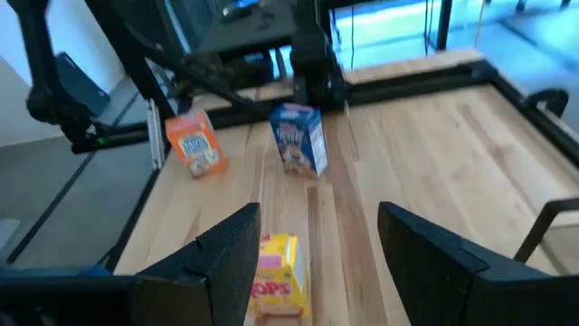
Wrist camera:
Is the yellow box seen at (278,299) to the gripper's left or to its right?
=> left
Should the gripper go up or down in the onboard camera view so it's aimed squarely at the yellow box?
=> down
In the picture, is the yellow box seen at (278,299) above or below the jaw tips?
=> below
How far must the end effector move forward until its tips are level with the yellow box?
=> 0.158 meters
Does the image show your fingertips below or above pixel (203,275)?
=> above
